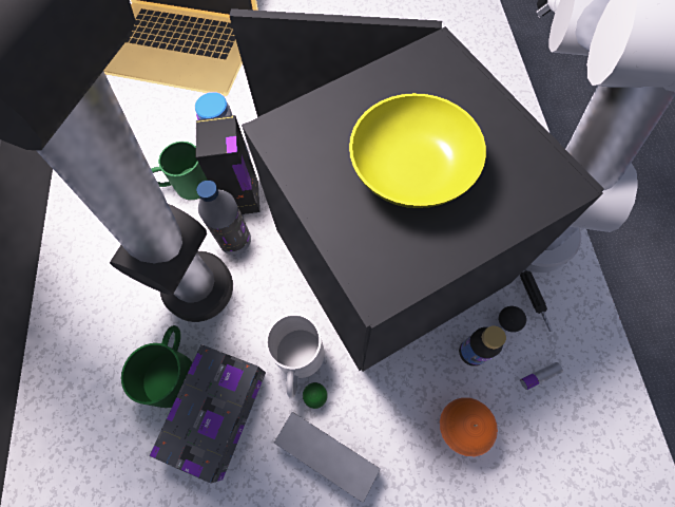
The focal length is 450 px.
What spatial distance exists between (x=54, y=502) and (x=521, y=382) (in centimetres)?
75.2

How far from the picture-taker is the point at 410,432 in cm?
70.3

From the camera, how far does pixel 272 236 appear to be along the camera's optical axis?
33.02 inches

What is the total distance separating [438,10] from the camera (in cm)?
105.7

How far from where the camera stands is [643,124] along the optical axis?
21.46 inches

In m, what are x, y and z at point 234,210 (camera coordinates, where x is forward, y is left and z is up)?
(0.717, 0.168, 0.069)

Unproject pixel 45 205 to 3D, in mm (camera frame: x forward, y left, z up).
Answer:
(870, 585, 96)

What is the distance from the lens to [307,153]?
0.540 metres

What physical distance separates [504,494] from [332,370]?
0.310 metres

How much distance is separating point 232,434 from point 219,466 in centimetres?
4.5

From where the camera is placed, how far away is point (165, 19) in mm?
1052

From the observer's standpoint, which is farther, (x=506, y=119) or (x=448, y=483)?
(x=448, y=483)

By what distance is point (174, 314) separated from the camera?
2.464 ft

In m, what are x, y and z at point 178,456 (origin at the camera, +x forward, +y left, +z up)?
(0.632, 0.229, -0.291)

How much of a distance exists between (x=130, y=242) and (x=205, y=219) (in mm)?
209

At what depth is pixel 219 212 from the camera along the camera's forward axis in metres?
0.696

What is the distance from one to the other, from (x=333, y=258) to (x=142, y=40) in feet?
2.840

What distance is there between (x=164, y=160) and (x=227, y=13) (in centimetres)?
45.0

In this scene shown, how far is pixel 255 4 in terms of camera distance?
1003mm

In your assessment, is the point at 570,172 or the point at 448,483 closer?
the point at 570,172
